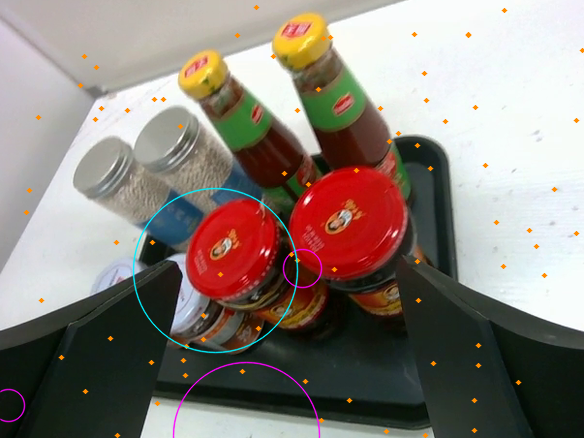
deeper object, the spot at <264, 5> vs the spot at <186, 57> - the spot at <186, 57>
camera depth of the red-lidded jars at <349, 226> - 0.20 m
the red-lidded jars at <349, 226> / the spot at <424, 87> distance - 0.27 m
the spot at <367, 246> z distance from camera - 0.19 m
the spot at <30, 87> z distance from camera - 0.75 m
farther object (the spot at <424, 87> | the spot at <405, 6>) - the spot at <405, 6>
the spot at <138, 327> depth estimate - 0.11 m
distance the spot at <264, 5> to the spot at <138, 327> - 0.58 m
